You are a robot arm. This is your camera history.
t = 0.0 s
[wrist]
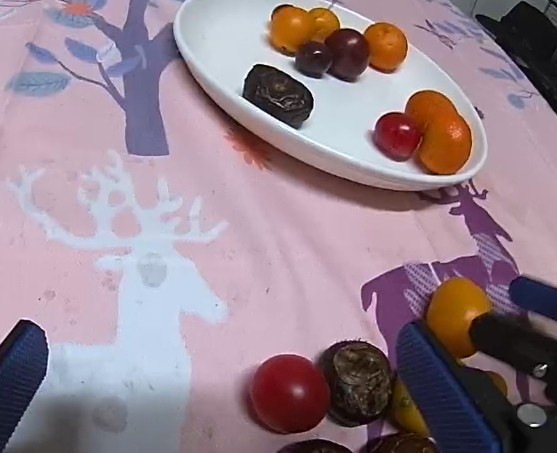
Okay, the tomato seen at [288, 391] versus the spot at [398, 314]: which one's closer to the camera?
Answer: The tomato seen at [288, 391]
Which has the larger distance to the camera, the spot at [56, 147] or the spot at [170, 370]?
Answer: The spot at [56, 147]
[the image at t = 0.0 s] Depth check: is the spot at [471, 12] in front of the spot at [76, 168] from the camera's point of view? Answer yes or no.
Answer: No
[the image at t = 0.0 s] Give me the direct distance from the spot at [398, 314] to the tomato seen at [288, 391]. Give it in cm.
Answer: 9.0cm
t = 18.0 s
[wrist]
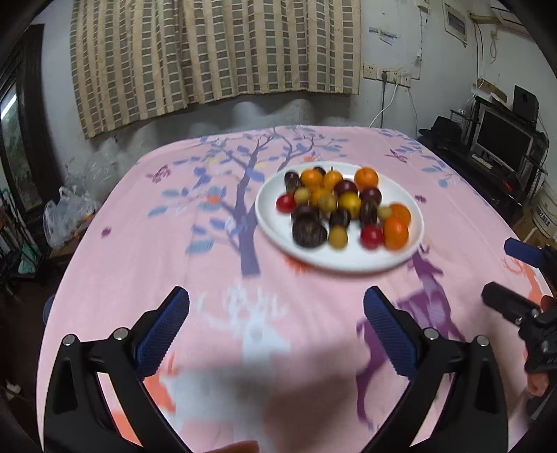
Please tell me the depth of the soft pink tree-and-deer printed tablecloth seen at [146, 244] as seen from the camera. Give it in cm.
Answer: 28.6cm
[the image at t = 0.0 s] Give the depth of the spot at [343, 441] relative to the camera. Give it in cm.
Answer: 16.4cm
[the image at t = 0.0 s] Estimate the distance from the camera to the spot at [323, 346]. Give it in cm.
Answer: 18.8cm
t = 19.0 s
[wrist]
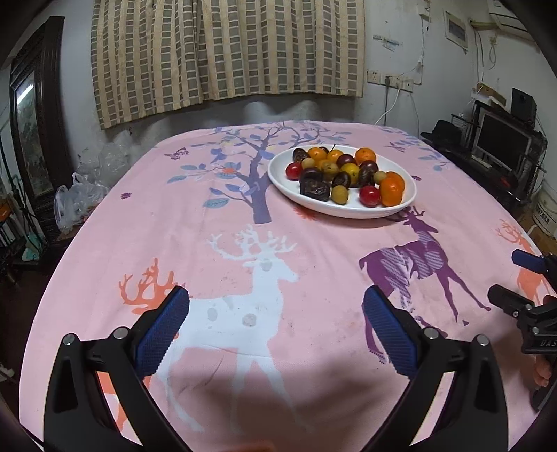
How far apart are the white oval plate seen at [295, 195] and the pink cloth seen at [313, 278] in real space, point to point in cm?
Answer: 11.2cm
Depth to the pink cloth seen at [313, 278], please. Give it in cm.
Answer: 21.4cm
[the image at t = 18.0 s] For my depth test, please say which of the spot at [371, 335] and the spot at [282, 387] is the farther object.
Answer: The spot at [371, 335]
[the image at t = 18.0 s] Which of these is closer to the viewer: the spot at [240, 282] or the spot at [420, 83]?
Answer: The spot at [240, 282]
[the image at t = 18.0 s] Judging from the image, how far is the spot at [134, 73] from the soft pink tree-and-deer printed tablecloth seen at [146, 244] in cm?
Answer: 83.6cm
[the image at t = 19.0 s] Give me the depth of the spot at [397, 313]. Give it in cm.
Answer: 7.7cm
